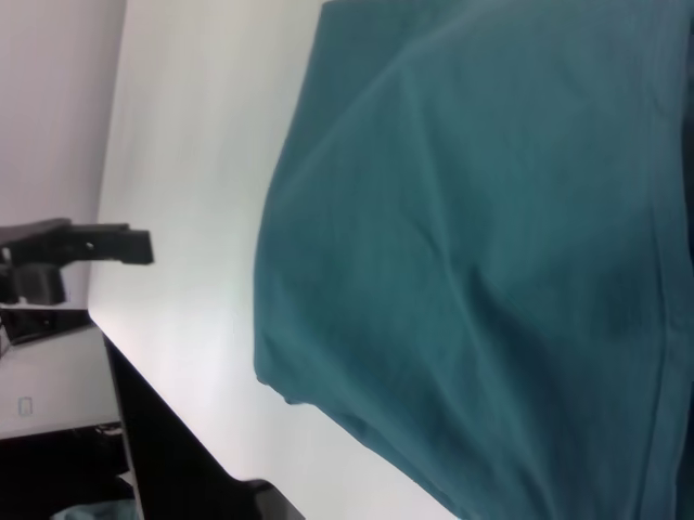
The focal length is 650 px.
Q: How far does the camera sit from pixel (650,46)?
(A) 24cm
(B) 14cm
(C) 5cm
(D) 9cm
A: (A) 24cm
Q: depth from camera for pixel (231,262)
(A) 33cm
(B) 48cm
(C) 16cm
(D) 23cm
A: (B) 48cm
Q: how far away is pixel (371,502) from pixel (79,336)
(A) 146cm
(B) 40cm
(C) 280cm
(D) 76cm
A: (A) 146cm
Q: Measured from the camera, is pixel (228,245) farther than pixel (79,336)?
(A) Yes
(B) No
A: (B) No
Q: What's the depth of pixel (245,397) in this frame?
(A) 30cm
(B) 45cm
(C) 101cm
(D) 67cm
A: (B) 45cm
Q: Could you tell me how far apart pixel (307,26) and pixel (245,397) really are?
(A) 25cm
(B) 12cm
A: (A) 25cm
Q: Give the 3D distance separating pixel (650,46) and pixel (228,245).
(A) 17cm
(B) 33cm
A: (B) 33cm
